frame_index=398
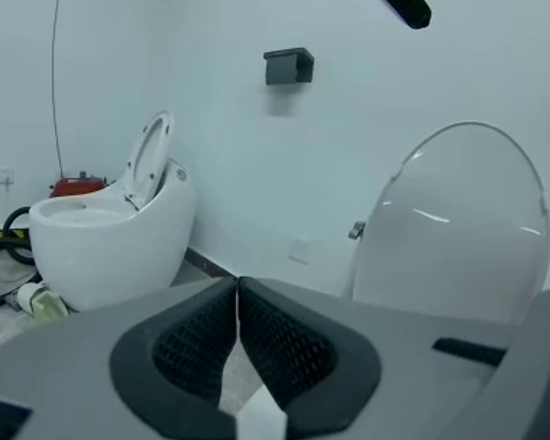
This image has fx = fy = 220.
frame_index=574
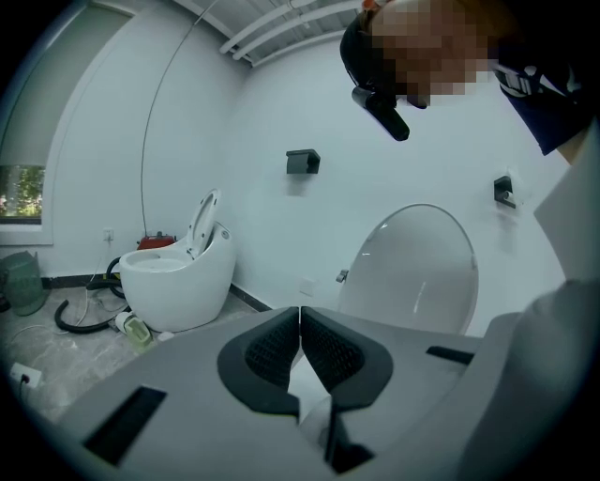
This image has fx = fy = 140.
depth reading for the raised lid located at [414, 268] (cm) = 34.5
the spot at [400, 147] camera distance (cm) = 58.3
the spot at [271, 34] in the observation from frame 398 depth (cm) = 79.1
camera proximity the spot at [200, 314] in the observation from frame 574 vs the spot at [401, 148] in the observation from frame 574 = spot at [401, 148] in the observation from frame 574
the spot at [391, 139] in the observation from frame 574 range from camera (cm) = 60.0
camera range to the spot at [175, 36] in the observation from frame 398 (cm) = 108.4
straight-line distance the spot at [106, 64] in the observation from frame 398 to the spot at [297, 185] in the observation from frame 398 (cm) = 143.7
